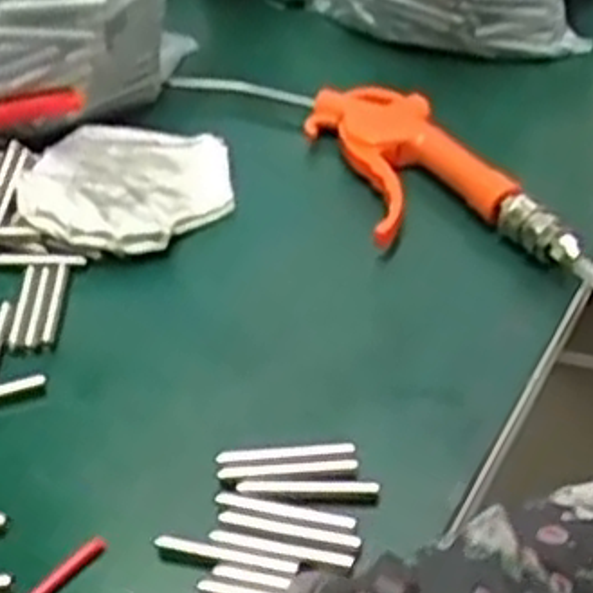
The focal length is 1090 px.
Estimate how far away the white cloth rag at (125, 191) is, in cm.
58.4
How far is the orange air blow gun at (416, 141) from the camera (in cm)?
57.2
